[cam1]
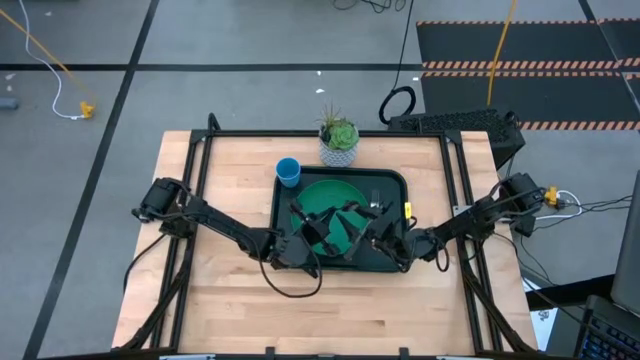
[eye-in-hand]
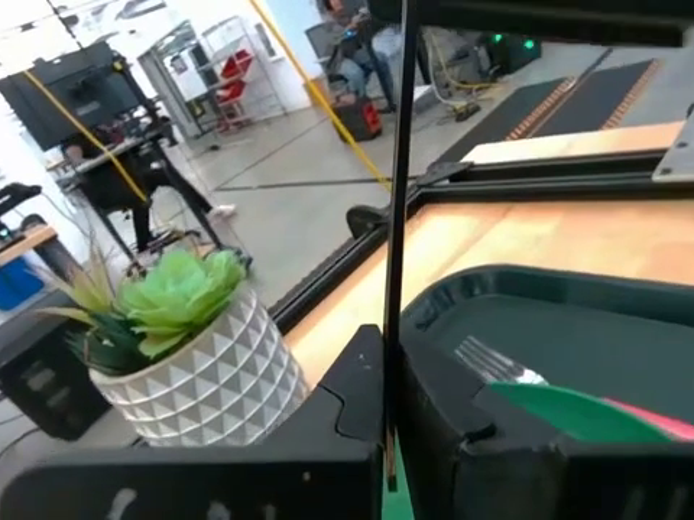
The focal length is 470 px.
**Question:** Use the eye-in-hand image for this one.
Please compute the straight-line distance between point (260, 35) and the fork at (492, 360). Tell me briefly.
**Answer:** 6.53m or so.

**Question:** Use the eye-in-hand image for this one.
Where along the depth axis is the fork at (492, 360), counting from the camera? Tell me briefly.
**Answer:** 0.35m, roughly.

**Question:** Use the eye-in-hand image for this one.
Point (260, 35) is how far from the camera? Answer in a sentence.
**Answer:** The camera is 6.04m from point (260, 35).

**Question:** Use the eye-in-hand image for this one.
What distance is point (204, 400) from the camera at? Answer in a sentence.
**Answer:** It's roughly 0.32m from the lens.

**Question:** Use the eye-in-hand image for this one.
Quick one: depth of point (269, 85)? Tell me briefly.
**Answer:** Estimated at 6.19m.

